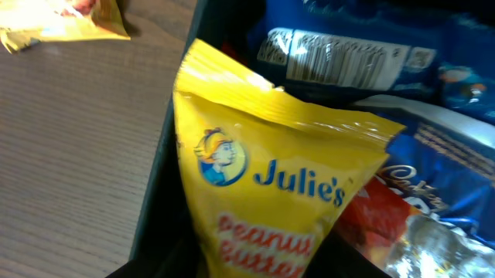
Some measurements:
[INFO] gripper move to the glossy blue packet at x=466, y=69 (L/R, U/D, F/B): 69mm right, 57mm up, 9mm forward
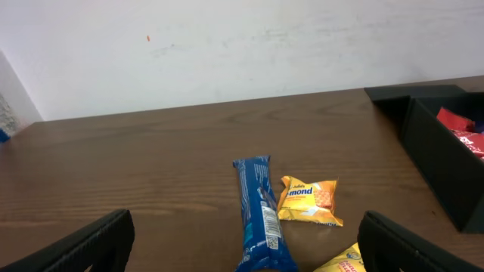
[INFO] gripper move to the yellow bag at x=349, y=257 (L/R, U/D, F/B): 97mm right, 125mm down, 81mm forward
